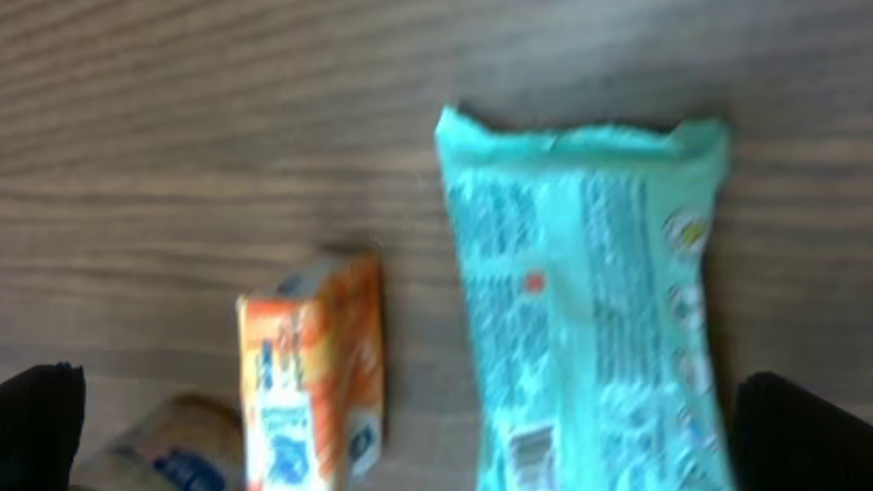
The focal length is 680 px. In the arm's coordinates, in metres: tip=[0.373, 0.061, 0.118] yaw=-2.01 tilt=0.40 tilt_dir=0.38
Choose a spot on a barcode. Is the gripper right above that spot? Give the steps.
Barcode: pixel (534, 454)
Spot straight below the gripper: (518, 228)
Error right in the picture ≈ 0.007 m
Error up in the picture ≈ -0.069 m
Picture right, in the arm's axes = (cos(yaw), sin(yaw)) = (cos(-2.01), sin(-2.01)) = (-0.425, -0.905)
Picture up, in the arm's axes = (-sin(yaw), cos(yaw)) = (0.905, -0.425)
Move = error right · picture right + error up · picture up = 0.007 · (-0.425, -0.905) + (-0.069) · (0.905, -0.425) = (-0.065, 0.023) m
New position = tip + move = (0.373, 0.061) + (-0.065, 0.023) = (0.308, 0.084) m
Distance to move = √((-0.065)² + 0.023²) = 0.069 m
Lined up (within 0.02 m)? 0.069 ≥ 0.02, so no
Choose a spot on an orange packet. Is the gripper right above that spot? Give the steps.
Orange packet: pixel (311, 324)
Spot straight below the gripper: (518, 228)
Error right in the picture ≈ -0.052 m
Error up in the picture ≈ -0.026 m
Picture right, in the arm's axes = (cos(yaw), sin(yaw)) = (cos(-2.01), sin(-2.01)) = (-0.425, -0.905)
Picture up, in the arm's axes = (-sin(yaw), cos(yaw)) = (0.905, -0.425)
Move = error right · picture right + error up · picture up = -0.052 · (-0.425, -0.905) + (-0.026) · (0.905, -0.425) = (-0.001, 0.058) m
New position = tip + move = (0.373, 0.061) + (-0.001, 0.058) = (0.372, 0.119) m
Distance to move = √((-0.001)² + 0.058²) = 0.058 m
Lined up (within 0.02 m)? 0.058 ≥ 0.02, so no
